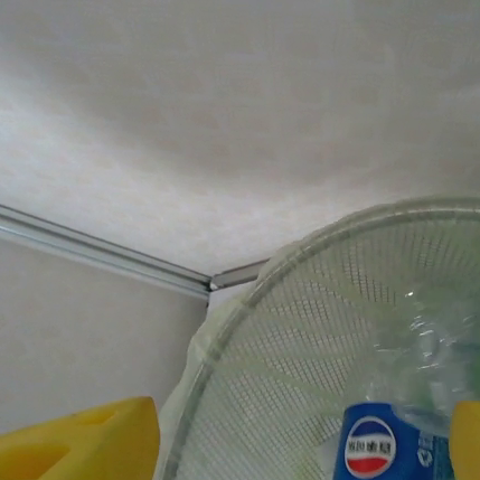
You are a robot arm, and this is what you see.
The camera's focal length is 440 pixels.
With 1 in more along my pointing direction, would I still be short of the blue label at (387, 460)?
yep
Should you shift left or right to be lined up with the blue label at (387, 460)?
Right, that's it.
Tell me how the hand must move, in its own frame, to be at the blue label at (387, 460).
It's 1.4 in to the right, 3.6 in down and 2.6 in forward.
